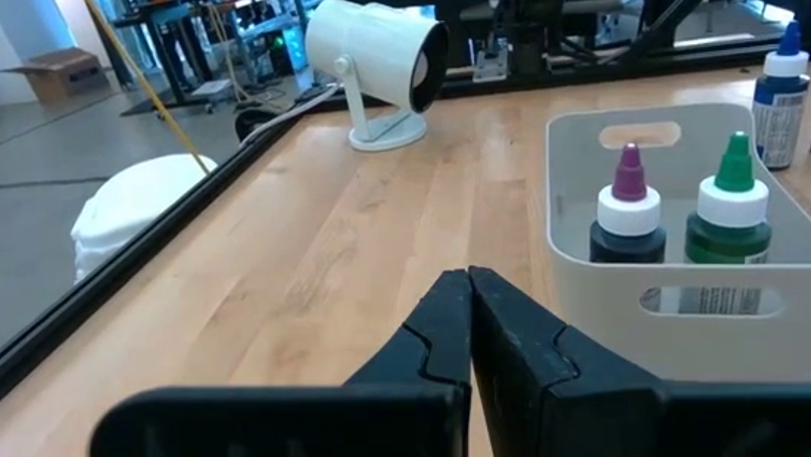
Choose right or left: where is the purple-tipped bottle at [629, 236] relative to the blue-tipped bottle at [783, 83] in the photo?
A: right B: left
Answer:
B
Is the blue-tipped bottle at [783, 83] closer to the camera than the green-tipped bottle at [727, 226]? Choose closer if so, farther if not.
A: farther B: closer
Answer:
A
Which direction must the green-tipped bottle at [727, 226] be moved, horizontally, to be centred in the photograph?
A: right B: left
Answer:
B
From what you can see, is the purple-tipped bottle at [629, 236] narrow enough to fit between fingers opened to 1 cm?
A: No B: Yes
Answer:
A
